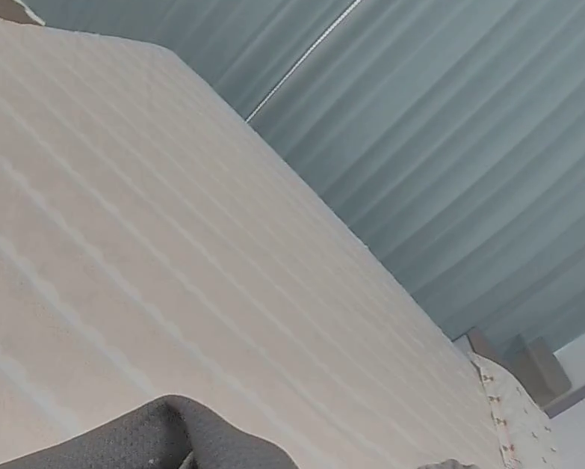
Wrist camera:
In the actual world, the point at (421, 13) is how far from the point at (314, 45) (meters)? 0.401
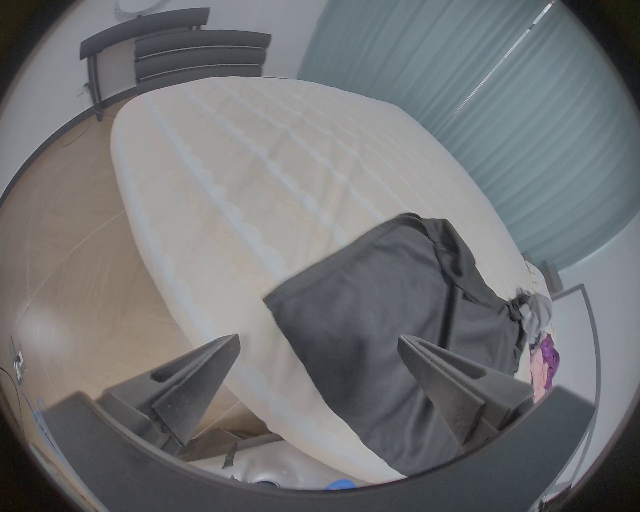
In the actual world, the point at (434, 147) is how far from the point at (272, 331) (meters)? 1.003
